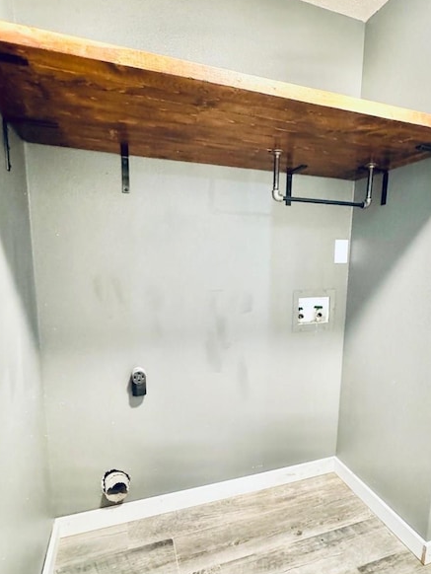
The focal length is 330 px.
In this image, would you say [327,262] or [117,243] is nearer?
[117,243]

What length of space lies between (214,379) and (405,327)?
3.17ft

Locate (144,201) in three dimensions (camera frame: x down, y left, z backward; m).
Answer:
(-0.37, 0.30, -1.55)

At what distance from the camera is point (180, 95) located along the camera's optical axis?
959 mm

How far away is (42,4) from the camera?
54.8 inches

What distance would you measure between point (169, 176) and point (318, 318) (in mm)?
1076

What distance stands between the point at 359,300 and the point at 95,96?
4.96 feet

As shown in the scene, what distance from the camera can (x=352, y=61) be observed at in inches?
69.2

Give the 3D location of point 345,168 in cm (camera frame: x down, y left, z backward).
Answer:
(-56, -63, -161)

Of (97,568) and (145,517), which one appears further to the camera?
(145,517)

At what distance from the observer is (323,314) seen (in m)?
1.86

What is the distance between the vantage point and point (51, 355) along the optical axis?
150 cm

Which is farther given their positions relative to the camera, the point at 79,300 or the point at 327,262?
the point at 327,262

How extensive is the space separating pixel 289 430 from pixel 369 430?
0.44 m

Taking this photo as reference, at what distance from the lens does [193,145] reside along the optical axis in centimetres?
137

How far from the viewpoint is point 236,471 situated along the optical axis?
180cm

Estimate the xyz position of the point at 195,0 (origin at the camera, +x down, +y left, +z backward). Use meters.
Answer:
(-1.20, 0.07, -1.52)

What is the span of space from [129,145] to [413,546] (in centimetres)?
214

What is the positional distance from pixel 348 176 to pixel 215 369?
1.23 metres

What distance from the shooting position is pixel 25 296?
132cm

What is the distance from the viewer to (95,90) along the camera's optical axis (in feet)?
3.16
